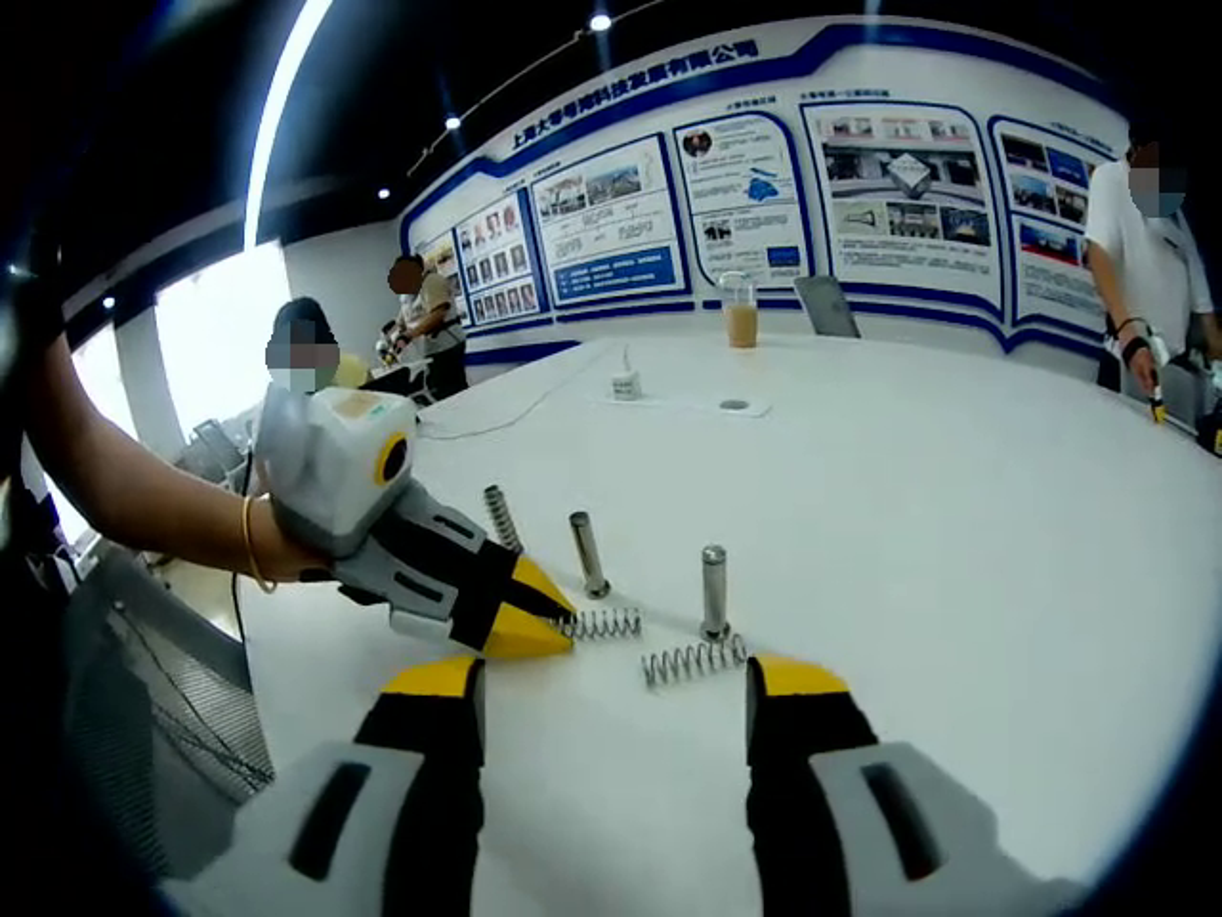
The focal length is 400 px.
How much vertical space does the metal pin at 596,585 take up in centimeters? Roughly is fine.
6 centimetres
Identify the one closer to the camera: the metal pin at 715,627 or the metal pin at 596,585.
the metal pin at 715,627
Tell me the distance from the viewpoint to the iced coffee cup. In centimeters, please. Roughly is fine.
80 centimetres
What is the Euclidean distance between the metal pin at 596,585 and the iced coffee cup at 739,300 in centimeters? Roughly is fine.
76 centimetres
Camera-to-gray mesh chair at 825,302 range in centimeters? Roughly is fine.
105 centimetres
